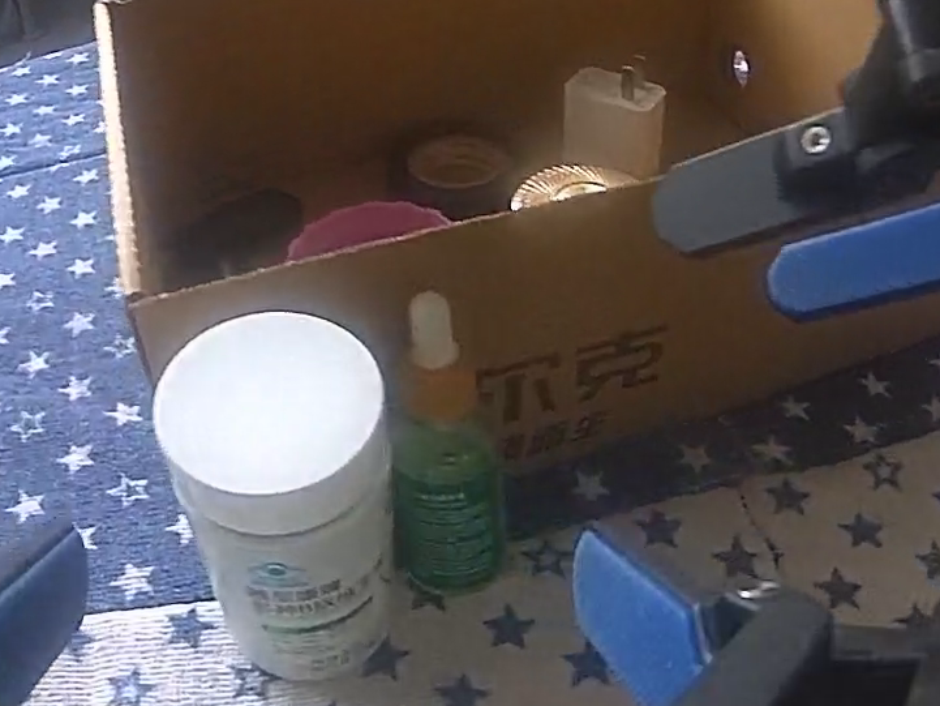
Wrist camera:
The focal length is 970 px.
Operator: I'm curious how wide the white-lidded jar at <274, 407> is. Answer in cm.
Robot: 4.8 centimeters.
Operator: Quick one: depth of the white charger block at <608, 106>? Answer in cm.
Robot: 41.4 centimeters.
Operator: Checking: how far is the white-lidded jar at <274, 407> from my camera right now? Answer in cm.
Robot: 21.4 centimeters.
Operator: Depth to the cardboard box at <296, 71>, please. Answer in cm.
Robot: 44.3 centimeters.
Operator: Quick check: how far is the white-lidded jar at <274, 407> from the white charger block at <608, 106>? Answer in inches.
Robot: 10.5 inches.
